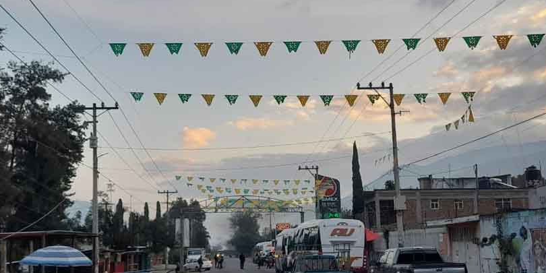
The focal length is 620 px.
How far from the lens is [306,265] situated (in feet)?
72.9

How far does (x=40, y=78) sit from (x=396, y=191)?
32.2 metres

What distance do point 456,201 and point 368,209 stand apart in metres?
9.07

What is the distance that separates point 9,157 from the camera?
4704cm

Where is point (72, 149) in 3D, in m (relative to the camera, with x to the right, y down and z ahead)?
(-16.39, 1.12, 51.22)

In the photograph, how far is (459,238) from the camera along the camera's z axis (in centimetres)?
2950

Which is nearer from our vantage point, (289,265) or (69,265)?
(69,265)

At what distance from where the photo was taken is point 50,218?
169 feet

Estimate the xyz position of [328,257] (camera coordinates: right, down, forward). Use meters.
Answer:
(2.01, 4.38, 22.32)

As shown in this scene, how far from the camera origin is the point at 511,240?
2372cm

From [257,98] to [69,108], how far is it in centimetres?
3146

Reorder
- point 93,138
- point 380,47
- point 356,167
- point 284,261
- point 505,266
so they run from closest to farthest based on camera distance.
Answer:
point 380,47 < point 505,266 < point 93,138 < point 284,261 < point 356,167

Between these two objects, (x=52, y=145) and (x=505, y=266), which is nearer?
(x=505, y=266)

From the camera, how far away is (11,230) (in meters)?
46.3

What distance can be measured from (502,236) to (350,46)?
10750mm

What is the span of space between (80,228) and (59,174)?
68.5 feet

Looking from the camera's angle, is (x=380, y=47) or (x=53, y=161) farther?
(x=53, y=161)

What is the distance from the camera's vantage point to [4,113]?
46307mm

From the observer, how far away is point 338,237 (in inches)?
1340

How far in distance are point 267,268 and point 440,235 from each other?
39.0 metres

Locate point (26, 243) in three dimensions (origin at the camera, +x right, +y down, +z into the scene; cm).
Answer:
(-1887, 817, 4781)

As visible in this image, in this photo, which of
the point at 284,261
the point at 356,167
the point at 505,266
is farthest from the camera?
the point at 356,167

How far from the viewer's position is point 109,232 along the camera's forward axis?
56.9 meters
